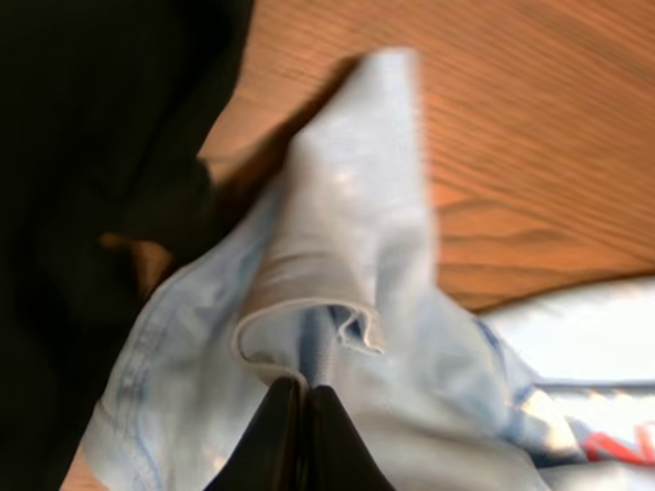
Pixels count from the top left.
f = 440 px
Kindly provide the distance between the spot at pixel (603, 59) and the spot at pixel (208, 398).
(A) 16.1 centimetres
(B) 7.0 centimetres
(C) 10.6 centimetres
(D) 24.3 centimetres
D
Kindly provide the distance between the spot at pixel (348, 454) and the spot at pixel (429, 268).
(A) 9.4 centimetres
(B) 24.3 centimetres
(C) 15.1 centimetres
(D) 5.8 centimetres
C
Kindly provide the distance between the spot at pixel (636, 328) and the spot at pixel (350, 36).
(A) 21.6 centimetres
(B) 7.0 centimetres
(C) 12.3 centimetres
A
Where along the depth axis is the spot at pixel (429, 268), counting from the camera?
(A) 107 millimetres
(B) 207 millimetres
B
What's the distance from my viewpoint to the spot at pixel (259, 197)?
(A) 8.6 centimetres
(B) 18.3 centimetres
B
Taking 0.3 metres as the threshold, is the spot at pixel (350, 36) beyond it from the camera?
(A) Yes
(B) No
B
